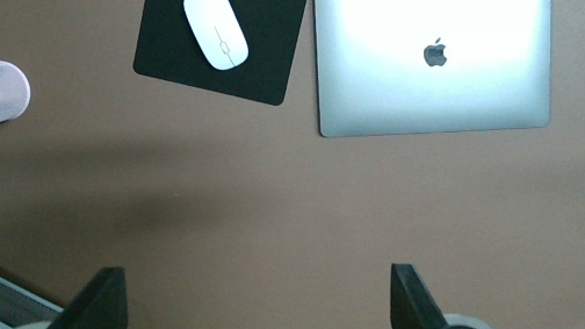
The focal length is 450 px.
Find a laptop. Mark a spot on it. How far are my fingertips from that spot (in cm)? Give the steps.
Where the fingertips would meet: pixel (260, 275), depth: about 16.4 cm
Laptop: pixel (437, 50), depth: about 58.3 cm
Forward = object depth - fingertip depth = 58.3 - 16.4 = 41.9 cm
Right of the fingertips: about 20.2 cm
Down from the fingertips: about -13.3 cm
Total distance = sqrt(forward^2 + right^2 + down^2) = sqrt(41.9^2 + 20.2^2 + (-13.3)^2) = 48.4 cm
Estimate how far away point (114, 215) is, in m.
0.628
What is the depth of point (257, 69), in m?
0.598
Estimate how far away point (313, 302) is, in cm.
63.5
